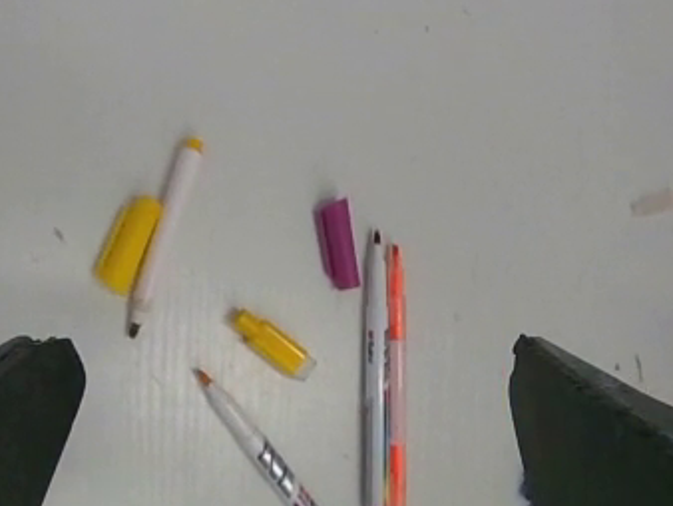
Input: Compare the orange pen near (397, 391) and the yellow-tipped pen near (164, 228): which one is farther from the gripper's fingertips?
Output: orange pen
Input: Which horizontal side of the purple cap near (337, 244) does the robot's hand occupy in the photo?
Output: left
Input: Locate the small yellow cap near (273, 345) first; is the orange pen near (397, 391) on its left or right side in the image?
Output: right
Input: The small yellow cap near (273, 345): which way does the big yellow cap near (126, 244) have to move to get there, right or left?
Output: right
Input: In this image, would the slanted pen near (289, 493) be right or left of the big yellow cap near (126, 244)?
Output: right
Input: On the screen, to get to the orange pen near (397, 391), which vertical direction does the purple cap near (337, 244) need to take?
Output: down
